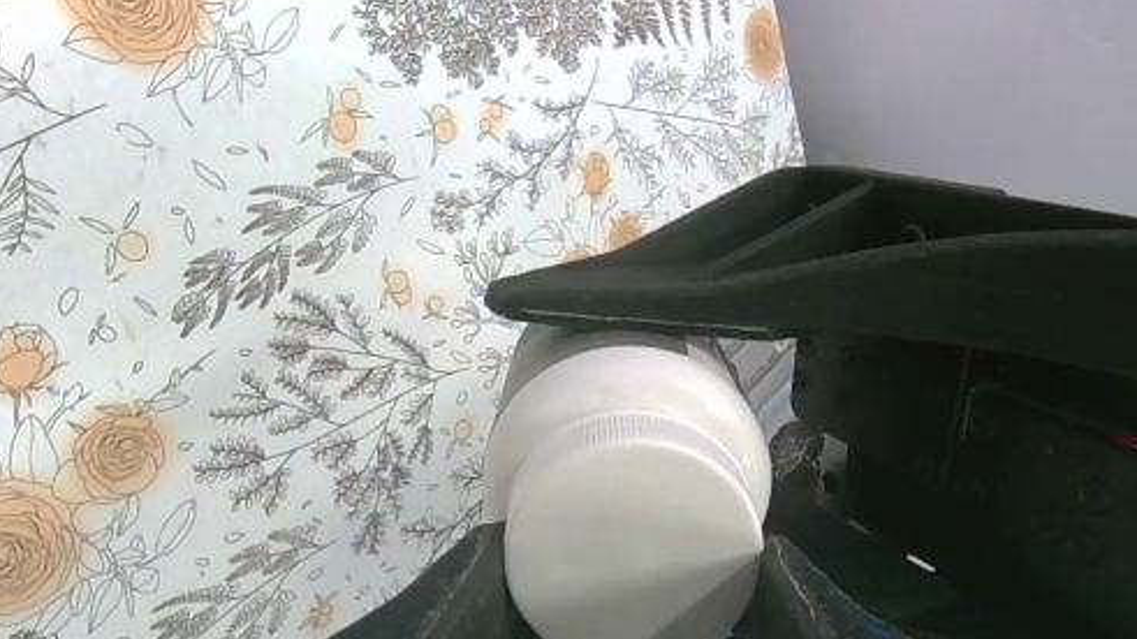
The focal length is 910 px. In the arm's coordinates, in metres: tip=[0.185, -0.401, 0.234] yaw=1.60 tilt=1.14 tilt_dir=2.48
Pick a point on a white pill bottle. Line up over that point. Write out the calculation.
White pill bottle: at (626, 452)
Going straight down, the gripper lands at: (633, 553)
Offset right in the image ≈ -0.013 m
Offset up in the image ≈ 0.018 m
Image right, in the arm's axes = (cos(yaw), sin(yaw)) = (cos(1.60), sin(1.60)) = (-0.029, 1.000)
Image up, in the arm's axes = (-sin(yaw), cos(yaw)) = (-1.000, -0.029)
Move = offset right × image right + offset up × image up = -0.013 × (-0.029, 1.000) + 0.018 × (-1.000, -0.029) = (-0.018, -0.014) m
Target = tip + move = (0.185, -0.401) + (-0.018, -0.014) = (0.167, -0.415) m
Distance to move = √((-0.018)² + (-0.014)²) = 0.023 m
Lined up before moving (within 0.02 m)? 0.023 ≥ 0.02, so no
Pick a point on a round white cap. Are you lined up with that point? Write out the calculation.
Round white cap: at (631, 522)
Going straight down, the gripper lands at: (633, 553)
Offset right in the image ≈ -0.011 m
Offset up in the image ≈ 0.008 m
Image right, in the arm's axes = (cos(yaw), sin(yaw)) = (cos(1.60), sin(1.60)) = (-0.029, 1.000)
Image up, in the arm's axes = (-sin(yaw), cos(yaw)) = (-1.000, -0.029)
Move = offset right × image right + offset up × image up = -0.011 × (-0.029, 1.000) + 0.008 × (-1.000, -0.029) = (-0.008, -0.011) m
Target = tip + move = (0.185, -0.401) + (-0.008, -0.011) = (0.177, -0.412) m
Distance to move = √((-0.008)² + (-0.011)²) = 0.014 m
Lined up (within 0.02 m)? 0.014 < 0.02, so yes
